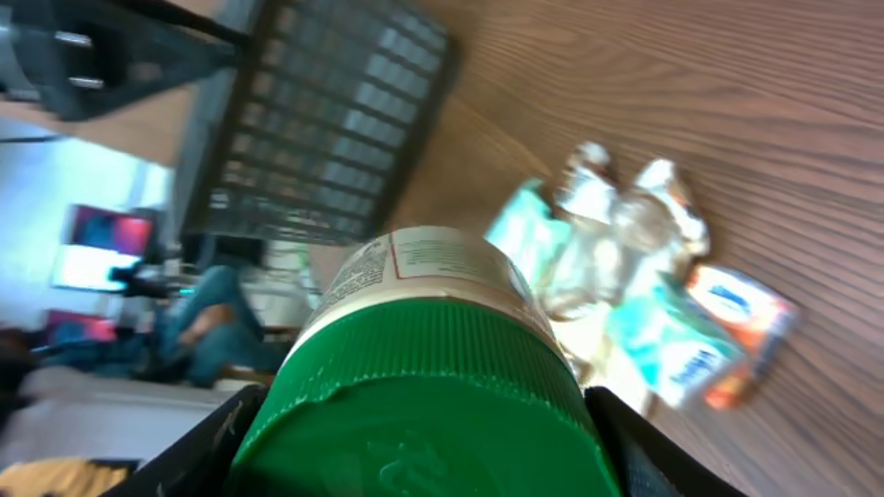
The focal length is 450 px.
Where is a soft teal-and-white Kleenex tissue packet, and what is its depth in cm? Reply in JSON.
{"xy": [683, 349], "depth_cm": 25.6}
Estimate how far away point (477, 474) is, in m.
0.071
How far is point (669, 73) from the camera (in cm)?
36.5
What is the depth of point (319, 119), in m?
0.544
